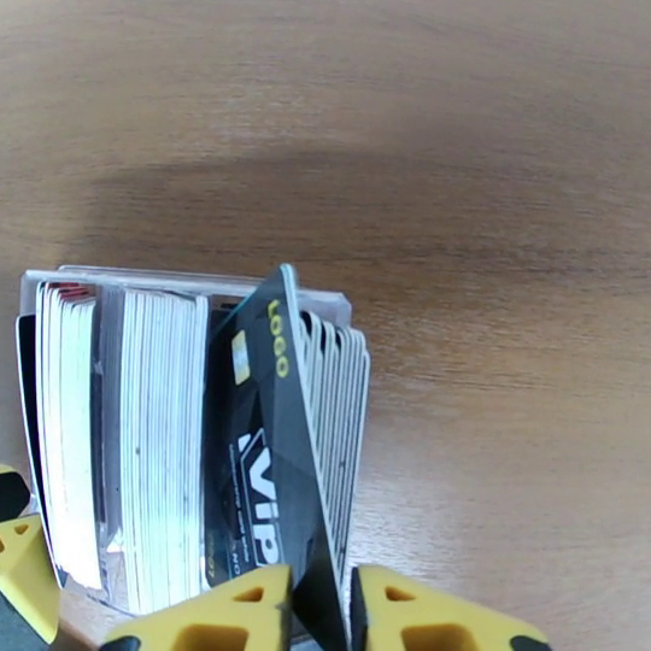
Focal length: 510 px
offset from gripper axis to the black VIP card near (261, 479) (m) = 0.019 to the left / 0.012 up
the black VIP card near (261, 479) depth along approach from fingertips (m) = 0.013
